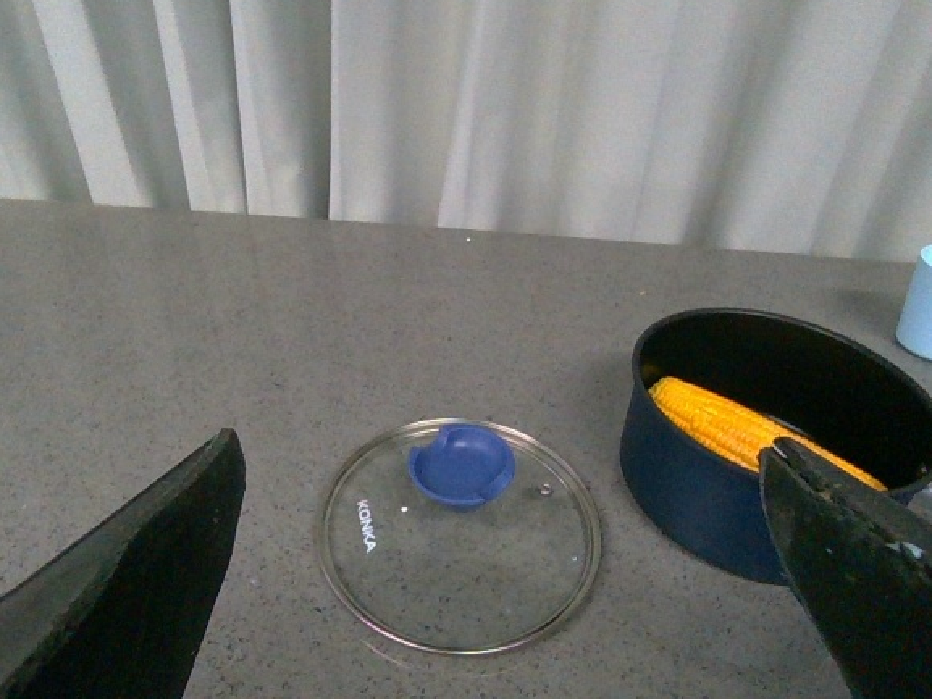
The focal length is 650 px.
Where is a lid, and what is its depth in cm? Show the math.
Pixel: (457, 541)
Endpoints: (317, 536), (600, 536)
Apparent size = 600 - 317 = 283 px
Physical size: about 16.7 cm
Distance = focal length * physical size / apparent size = 650 * 16.7 / 283 = 38.4 cm
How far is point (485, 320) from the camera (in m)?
0.590
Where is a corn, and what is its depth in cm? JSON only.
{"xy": [734, 431], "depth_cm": 37.3}
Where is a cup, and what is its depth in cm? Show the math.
Pixel: (927, 318)
Endpoints: (925, 247), (925, 357)
Apparent size = 357 - 247 = 110 px
Physical size: about 9.4 cm
Distance = focal length * physical size / apparent size = 650 * 9.4 / 110 = 55.5 cm
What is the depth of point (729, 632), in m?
0.334
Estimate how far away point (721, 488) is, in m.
0.337
